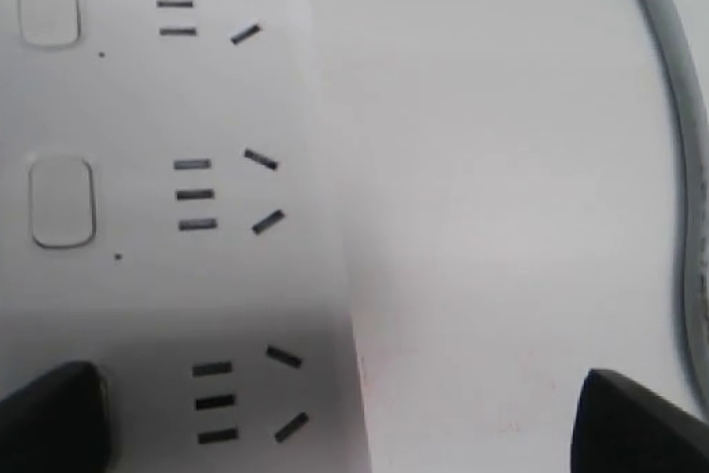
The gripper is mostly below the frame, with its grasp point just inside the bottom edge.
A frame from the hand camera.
Query: Would the gripper still be short of the free switch after advancing 0.04 m in the direction it points?
Result: no
Query: Tell me which way, left or right, the TCP should go for the free switch.
Result: left
